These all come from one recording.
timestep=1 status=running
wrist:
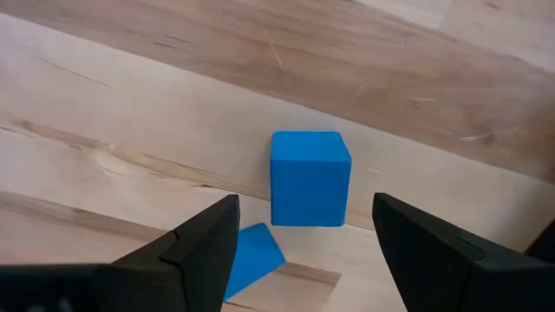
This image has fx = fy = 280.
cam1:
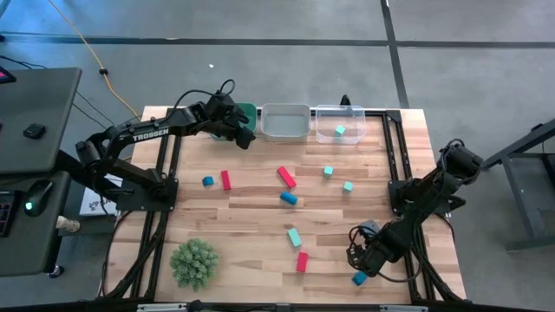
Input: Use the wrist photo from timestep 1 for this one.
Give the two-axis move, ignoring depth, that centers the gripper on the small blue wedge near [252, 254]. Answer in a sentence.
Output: To aim the arm at the small blue wedge near [252, 254], jog it 3 cm to the left and 5 cm down.
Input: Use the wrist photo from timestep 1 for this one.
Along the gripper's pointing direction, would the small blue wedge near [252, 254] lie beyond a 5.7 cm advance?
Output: no
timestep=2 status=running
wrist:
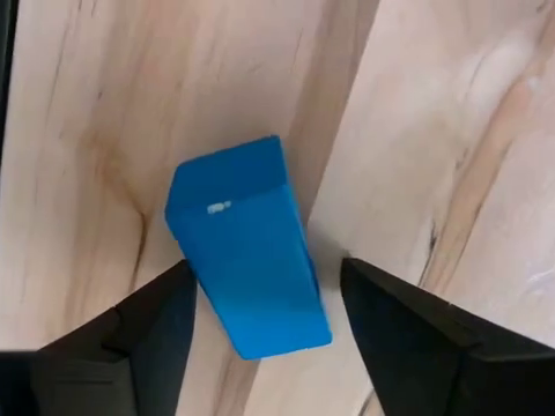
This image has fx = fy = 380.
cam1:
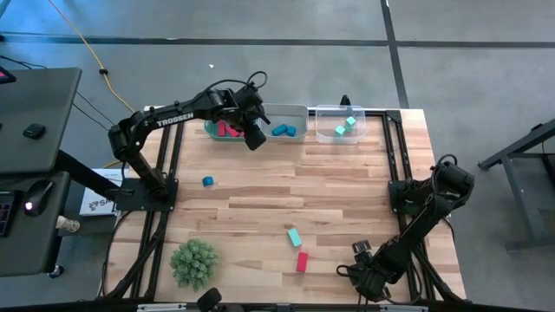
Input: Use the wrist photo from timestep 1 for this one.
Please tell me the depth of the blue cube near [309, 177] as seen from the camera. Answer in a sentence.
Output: The range from the camera to the blue cube near [309, 177] is 10 cm.
